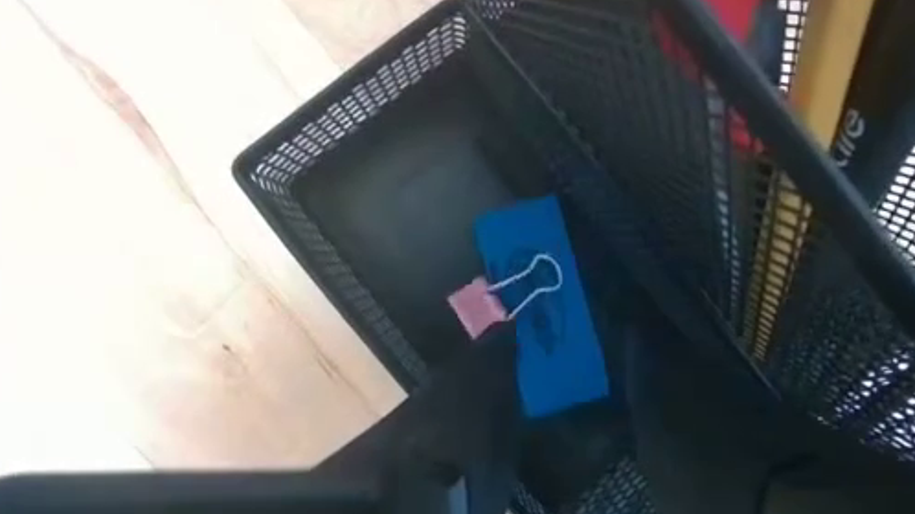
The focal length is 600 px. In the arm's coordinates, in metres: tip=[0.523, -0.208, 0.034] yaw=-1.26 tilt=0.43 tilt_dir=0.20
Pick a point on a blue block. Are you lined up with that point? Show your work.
Blue block: at (546, 307)
Spot straight below the gripper: (556, 353)
Offset right in the picture ~ -0.003 m
Offset up in the picture ~ 0.010 m
Picture right, in the arm's axes = (cos(yaw), sin(yaw)) = (cos(-1.26), sin(-1.26)) = (0.306, -0.952)
Picture up, in the arm's axes = (-sin(yaw), cos(yaw)) = (0.952, 0.306)
Move = offset right * picture right + offset up * picture up = -0.003 * (0.306, -0.952) + 0.010 * (0.952, 0.306) = (0.009, 0.006) m
Goal = tip + move = (0.523, -0.208) + (0.009, 0.006) = (0.532, -0.202) m
Length of the move = sqrt(0.009**2 + 0.006**2) = 0.011 m
Lined up (within 0.02 m)? 0.011 < 0.02, so yes
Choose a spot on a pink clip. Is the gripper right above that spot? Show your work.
Pink clip: at (476, 307)
Spot straight below the gripper: (556, 353)
Offset right in the picture ~ -0.018 m
Offset up in the picture ~ 0.011 m
Picture right, in the arm's axes = (cos(yaw), sin(yaw)) = (cos(-1.26), sin(-1.26)) = (0.306, -0.952)
Picture up, in the arm's axes = (-sin(yaw), cos(yaw)) = (0.952, 0.306)
Move = offset right * picture right + offset up * picture up = -0.018 * (0.306, -0.952) + 0.011 * (0.952, 0.306) = (0.005, 0.021) m
Goal = tip + move = (0.523, -0.208) + (0.005, 0.021) = (0.528, -0.187) m
Length of the move = sqrt(0.005**2 + 0.021**2) = 0.022 m
Lined up (within 0.02 m)? 0.022 >= 0.02, so no
